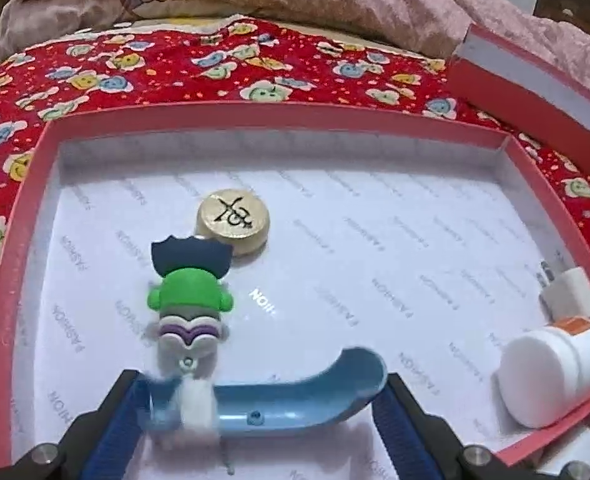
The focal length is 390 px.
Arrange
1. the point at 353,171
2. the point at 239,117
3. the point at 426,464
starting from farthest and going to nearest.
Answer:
the point at 353,171 > the point at 239,117 > the point at 426,464

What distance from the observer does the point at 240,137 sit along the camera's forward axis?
189mm

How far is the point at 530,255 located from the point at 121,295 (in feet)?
0.734

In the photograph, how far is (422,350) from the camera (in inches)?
5.85

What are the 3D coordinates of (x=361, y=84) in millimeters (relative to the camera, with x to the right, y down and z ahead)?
(69, -158, 361)

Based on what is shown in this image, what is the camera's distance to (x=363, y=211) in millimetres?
192

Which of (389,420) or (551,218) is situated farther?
(551,218)

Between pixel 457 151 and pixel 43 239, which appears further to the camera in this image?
pixel 457 151

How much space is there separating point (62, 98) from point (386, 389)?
1.005 ft

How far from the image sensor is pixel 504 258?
0.642ft

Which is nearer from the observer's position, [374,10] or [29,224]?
[29,224]

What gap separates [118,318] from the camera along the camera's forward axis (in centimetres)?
12.9

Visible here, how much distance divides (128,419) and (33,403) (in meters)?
0.048

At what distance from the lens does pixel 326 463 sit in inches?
4.47

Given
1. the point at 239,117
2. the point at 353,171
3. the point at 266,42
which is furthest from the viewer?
the point at 266,42

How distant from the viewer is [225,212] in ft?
0.515

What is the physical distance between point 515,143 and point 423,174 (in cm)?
7.7

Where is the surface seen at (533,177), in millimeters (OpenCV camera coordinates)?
(158, -45, 215)

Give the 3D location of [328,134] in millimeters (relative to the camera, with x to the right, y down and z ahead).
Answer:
(19, -57, 202)

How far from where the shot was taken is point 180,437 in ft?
0.329

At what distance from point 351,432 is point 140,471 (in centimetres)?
7.4

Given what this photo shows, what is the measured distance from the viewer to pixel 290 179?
0.641 feet

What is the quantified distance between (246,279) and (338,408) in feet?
0.223
